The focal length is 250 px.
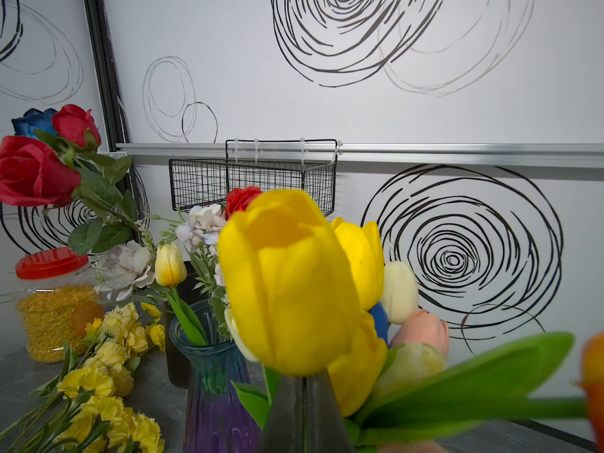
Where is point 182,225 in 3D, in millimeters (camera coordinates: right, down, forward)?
(-147, -1, 314)

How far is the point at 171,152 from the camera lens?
2.117 ft

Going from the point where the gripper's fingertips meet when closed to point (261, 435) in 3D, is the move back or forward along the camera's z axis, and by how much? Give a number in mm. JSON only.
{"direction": "back", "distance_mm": 35}

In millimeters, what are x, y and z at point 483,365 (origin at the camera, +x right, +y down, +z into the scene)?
(65, 46, 89)

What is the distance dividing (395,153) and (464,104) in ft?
0.397

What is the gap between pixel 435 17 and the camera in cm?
39.1

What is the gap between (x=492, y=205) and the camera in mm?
417

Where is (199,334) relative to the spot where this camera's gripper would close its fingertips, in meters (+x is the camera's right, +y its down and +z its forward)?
(-0.125, 0.070, 0.210)

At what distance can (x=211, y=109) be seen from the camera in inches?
24.21

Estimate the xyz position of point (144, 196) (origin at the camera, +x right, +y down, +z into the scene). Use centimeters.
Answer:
(-49.5, -8.8, 79.7)

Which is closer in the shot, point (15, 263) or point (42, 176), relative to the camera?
point (42, 176)

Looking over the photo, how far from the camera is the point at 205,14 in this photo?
0.561 meters

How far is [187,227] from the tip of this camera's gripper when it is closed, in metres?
0.265

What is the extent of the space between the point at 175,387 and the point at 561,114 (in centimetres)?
75.7

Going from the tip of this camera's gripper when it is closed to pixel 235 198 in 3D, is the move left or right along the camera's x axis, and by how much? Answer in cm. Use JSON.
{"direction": "left", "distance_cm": 8.9}

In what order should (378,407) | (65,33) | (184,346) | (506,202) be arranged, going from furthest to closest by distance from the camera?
1. (65,33)
2. (506,202)
3. (184,346)
4. (378,407)

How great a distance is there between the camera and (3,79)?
554 mm

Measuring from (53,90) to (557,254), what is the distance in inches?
43.28

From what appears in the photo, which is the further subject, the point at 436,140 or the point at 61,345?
the point at 61,345

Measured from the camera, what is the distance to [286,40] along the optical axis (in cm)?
49.7

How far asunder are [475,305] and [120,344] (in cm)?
67.1

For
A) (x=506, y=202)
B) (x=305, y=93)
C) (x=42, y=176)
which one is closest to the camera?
(x=42, y=176)

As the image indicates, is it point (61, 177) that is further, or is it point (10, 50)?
point (10, 50)

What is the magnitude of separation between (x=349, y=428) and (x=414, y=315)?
0.294 feet

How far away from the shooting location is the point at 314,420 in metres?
0.066

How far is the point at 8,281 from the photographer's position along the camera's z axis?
1.954 ft
